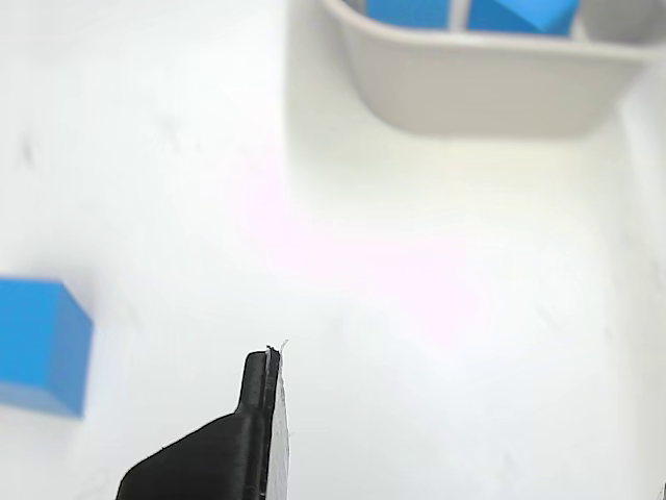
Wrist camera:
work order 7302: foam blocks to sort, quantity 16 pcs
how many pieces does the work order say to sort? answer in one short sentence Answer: the work order says to sort 16 pcs.
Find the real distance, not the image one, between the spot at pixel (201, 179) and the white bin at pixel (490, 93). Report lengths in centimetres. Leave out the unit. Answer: 16.8
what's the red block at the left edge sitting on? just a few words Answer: it's blue, on a white surface
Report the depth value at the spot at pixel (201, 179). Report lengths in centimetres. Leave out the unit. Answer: 40.1
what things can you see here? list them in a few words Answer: blue blocks, pale bin, black gripper finger
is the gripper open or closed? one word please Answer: open
